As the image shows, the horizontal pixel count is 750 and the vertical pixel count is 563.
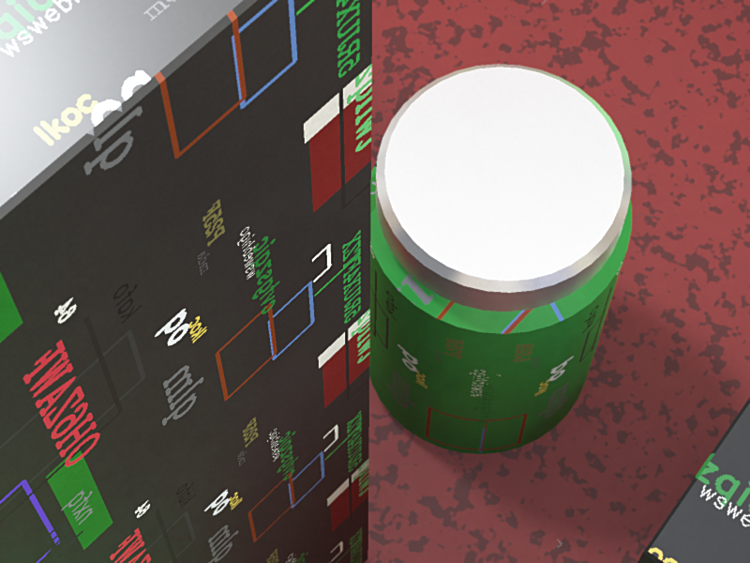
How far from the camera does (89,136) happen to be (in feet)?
0.670

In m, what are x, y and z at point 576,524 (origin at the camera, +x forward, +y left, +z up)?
(0.496, -0.055, -0.066)

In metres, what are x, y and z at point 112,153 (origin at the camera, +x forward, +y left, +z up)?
(0.210, 0.030, 0.015)

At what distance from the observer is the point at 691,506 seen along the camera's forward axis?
1.380ft

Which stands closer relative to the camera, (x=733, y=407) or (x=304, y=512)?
(x=304, y=512)

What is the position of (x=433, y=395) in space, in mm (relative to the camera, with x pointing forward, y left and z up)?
(465, -15, -29)

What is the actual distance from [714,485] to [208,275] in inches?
7.82

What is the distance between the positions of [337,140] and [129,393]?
0.158ft

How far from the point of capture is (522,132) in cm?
41.6

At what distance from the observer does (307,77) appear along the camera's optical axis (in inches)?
9.39

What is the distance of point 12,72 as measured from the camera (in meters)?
0.207

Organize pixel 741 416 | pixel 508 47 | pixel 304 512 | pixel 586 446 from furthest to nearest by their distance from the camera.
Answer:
pixel 508 47
pixel 586 446
pixel 741 416
pixel 304 512

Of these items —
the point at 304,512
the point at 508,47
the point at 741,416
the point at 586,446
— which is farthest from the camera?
the point at 508,47

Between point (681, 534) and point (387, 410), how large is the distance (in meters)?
0.115

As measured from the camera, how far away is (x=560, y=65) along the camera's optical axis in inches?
21.82

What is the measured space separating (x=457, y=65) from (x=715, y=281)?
4.02 inches

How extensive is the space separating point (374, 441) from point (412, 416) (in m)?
0.022

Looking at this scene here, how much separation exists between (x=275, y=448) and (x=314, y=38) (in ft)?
0.433

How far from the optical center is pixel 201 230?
0.246 m

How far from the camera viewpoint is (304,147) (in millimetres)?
254

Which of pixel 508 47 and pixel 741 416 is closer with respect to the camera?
pixel 741 416

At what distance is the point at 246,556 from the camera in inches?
15.26
